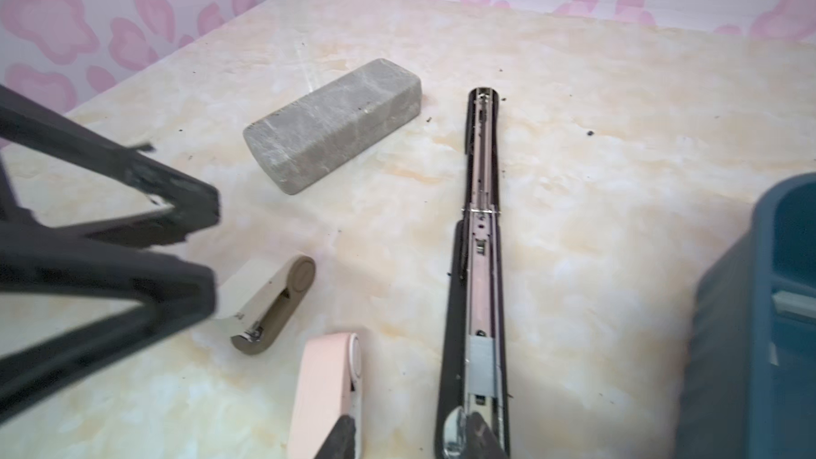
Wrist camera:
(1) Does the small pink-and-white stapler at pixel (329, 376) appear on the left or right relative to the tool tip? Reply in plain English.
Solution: Looks like left.
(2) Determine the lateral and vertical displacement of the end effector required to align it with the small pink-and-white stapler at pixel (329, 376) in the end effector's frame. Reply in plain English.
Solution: Aligning the claw with the small pink-and-white stapler at pixel (329, 376) in the end effector's frame takes 3.5 centimetres to the left and 2.5 centimetres down.
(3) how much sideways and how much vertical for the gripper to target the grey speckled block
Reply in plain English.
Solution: Move 5.5 centimetres to the left and 6.9 centimetres up.
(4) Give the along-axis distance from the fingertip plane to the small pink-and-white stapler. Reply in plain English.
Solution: Roughly 4.4 centimetres.
